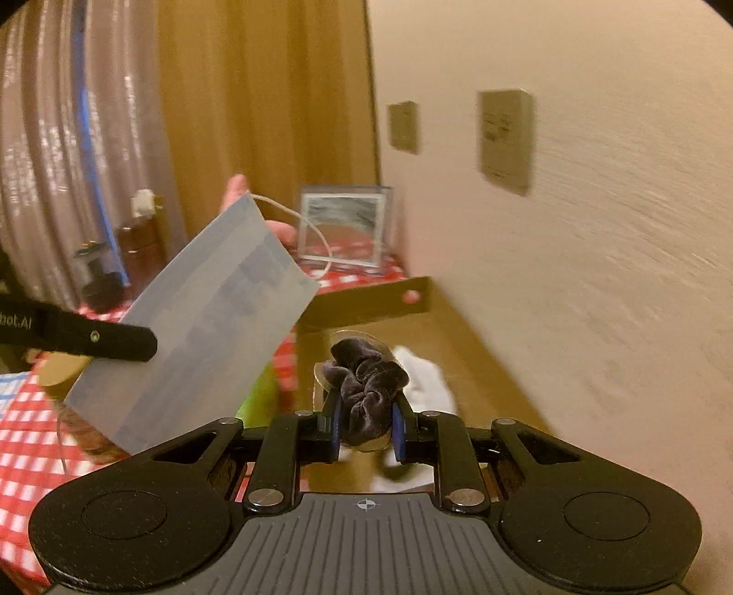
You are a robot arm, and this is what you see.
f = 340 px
### the camera and the spot at pixel [502, 368] less than 20 centimetres apart? True or false?
false

### Estimate depth: the spot at pixel [267, 99]. Round it. Spell it out.
sixty-five centimetres

### Give the depth of the spot at pixel [106, 256] relative to the camera. Round it. Spell it out.
sixty-seven centimetres

### For the spot at pixel [453, 284] and the spot at pixel [549, 318], which is farther from the camera?
the spot at pixel [453, 284]

